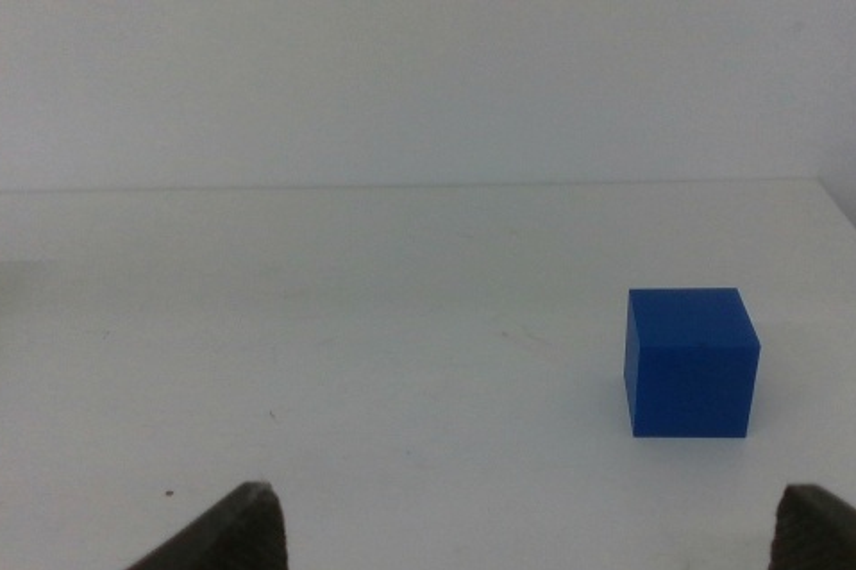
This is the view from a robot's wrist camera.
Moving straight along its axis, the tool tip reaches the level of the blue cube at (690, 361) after 8.7 inches.
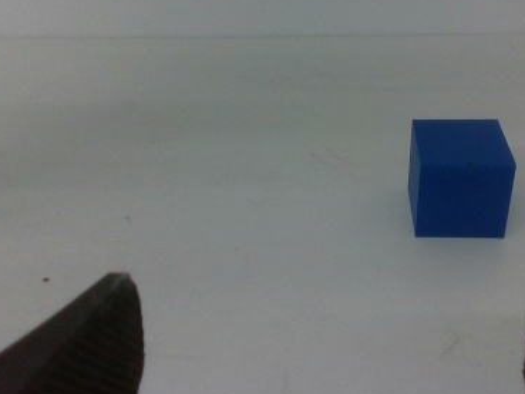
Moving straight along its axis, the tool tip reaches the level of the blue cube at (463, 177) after 8.8 inches.
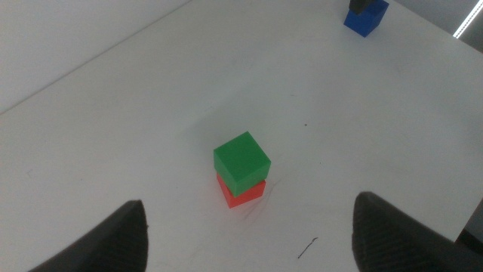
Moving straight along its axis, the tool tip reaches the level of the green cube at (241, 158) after 10.7 inches.
